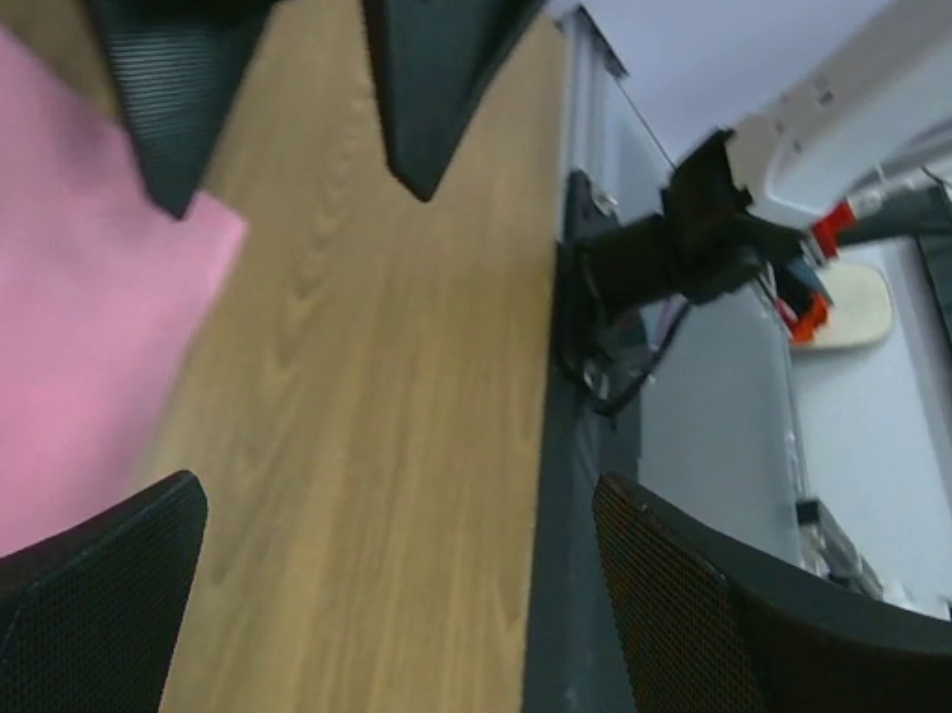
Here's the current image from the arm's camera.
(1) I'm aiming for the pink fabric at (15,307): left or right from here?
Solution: left
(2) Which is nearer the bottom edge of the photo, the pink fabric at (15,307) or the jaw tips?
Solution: the jaw tips
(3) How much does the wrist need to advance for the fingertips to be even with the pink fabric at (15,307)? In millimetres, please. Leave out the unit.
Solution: 80
